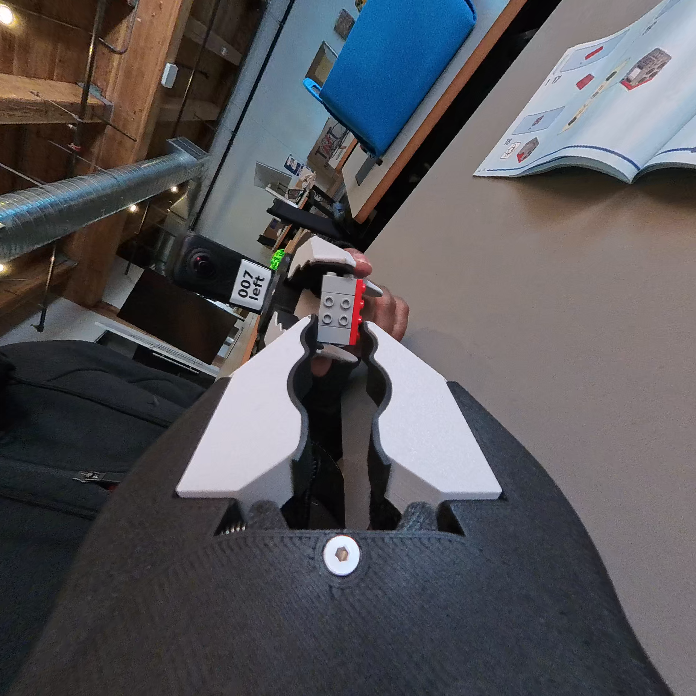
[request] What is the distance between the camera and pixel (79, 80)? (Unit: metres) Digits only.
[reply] 3.355
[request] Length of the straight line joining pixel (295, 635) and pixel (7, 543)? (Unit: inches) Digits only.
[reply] 9.7
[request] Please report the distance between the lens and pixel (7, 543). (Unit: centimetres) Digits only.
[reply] 17.4
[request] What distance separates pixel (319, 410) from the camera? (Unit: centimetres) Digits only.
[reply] 33.9
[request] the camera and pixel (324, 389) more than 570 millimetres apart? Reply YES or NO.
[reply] NO
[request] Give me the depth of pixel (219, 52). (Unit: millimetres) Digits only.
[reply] 4856
